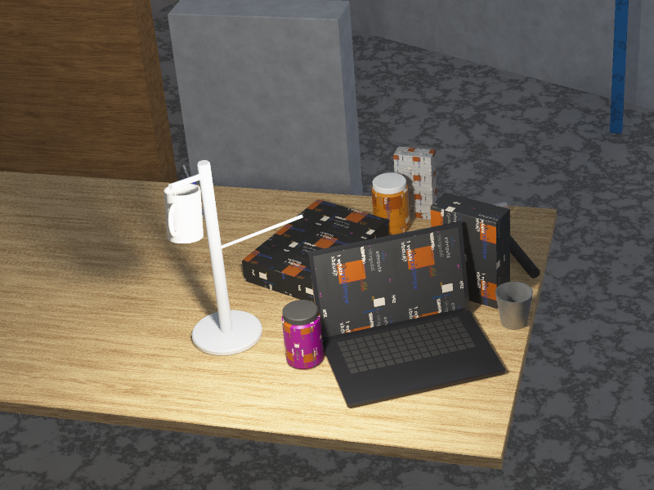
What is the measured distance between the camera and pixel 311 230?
311.2cm

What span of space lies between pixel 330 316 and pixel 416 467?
113.4 centimetres

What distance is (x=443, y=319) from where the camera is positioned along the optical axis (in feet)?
9.392

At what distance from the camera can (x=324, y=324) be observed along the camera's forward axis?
281.7 centimetres

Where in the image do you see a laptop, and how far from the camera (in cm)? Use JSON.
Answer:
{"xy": [399, 315], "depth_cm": 284.9}

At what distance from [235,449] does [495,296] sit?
4.309 feet

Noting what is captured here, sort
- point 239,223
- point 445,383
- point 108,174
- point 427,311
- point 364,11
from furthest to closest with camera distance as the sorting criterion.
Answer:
point 364,11 > point 108,174 > point 239,223 > point 427,311 > point 445,383

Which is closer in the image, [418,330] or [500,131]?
[418,330]

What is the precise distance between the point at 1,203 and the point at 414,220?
104.8cm

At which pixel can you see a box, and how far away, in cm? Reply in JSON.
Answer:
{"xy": [418, 178], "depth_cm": 317.0}

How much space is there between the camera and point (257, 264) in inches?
118.57

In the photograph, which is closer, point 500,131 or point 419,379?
point 419,379

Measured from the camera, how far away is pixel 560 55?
566.4cm

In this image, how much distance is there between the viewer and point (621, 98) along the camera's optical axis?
17.256 ft

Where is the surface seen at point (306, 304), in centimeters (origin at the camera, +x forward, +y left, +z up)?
(274.9, 4.0, -11.9)

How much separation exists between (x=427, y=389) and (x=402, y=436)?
0.139 m

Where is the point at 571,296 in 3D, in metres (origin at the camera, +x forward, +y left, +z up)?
(4.452, -0.796, -0.167)

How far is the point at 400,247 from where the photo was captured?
110.25 inches

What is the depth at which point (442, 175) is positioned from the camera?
5.169 metres
